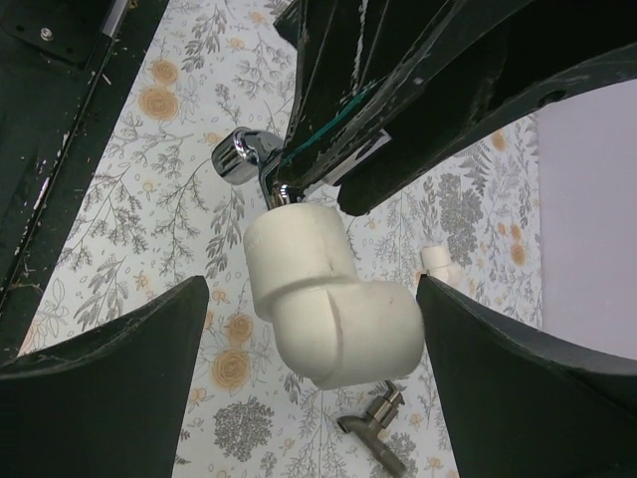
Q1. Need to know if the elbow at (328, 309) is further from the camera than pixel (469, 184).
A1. no

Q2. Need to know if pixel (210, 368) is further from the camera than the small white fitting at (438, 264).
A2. no

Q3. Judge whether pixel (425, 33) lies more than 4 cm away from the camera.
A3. yes

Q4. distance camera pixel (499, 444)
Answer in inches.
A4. 3.4 in

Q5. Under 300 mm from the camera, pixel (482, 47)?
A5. yes

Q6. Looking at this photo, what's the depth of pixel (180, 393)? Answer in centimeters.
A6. 12.1 cm

